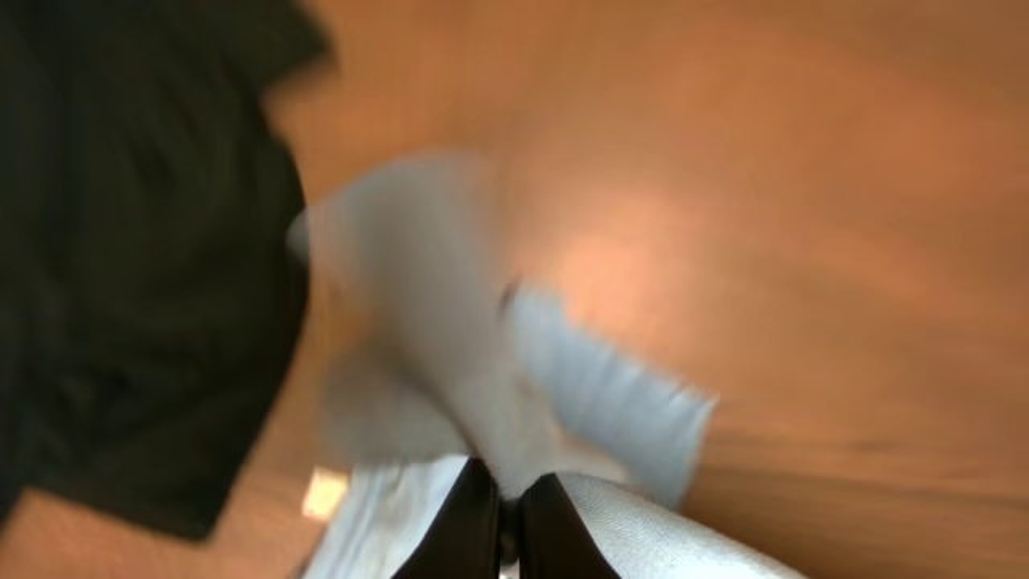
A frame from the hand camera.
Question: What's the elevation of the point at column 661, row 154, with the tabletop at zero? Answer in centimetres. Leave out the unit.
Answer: 0.0

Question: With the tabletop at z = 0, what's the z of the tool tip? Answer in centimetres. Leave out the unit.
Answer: 22.6

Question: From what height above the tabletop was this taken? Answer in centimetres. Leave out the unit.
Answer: 31.9

